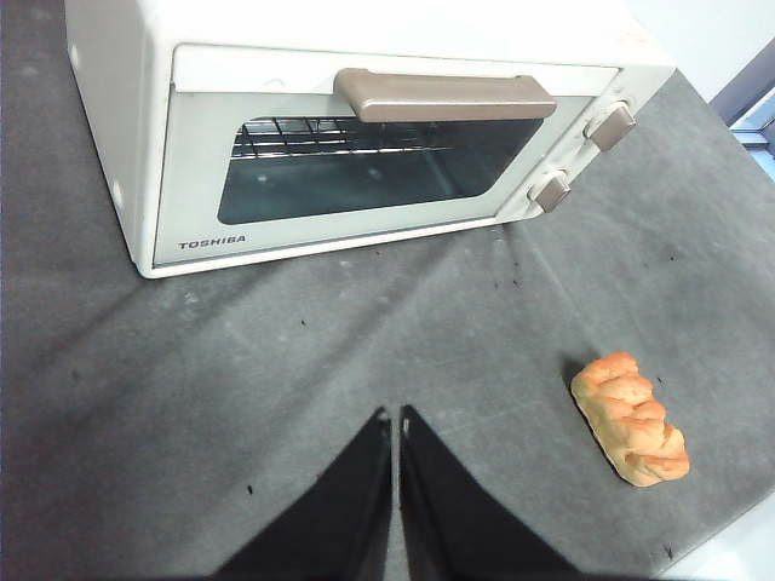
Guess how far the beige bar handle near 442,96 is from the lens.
Approx. 277 mm.
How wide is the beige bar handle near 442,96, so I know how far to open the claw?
Approx. 24 mm.
